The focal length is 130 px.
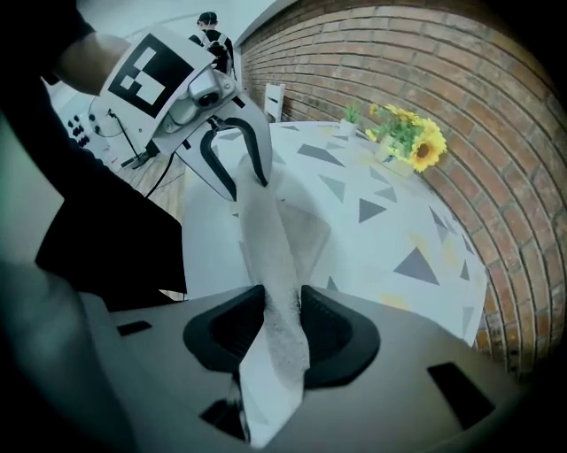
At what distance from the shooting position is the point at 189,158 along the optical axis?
0.120 metres

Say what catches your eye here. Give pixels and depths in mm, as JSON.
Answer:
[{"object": "towel", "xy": [271, 238], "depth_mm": 134}]

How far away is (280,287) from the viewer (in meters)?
0.108

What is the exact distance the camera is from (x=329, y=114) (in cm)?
53.1

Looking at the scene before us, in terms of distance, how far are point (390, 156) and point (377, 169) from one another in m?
0.046

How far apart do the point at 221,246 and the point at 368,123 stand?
61.3 cm

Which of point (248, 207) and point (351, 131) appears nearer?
point (248, 207)

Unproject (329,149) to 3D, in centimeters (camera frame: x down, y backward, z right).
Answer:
(-19.3, -31.7, 11.4)

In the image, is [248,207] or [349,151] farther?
[349,151]

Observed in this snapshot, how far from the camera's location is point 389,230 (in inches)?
7.39

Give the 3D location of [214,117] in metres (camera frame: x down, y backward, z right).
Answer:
(-0.110, -0.108, -0.073)

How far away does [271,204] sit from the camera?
0.156 m

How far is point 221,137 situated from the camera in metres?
0.323

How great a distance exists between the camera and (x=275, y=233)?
0.139 m

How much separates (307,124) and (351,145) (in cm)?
18.8

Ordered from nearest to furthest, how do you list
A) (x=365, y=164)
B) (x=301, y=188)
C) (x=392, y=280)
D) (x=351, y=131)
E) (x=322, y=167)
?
(x=392, y=280), (x=301, y=188), (x=322, y=167), (x=365, y=164), (x=351, y=131)

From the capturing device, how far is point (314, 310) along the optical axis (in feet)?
0.248
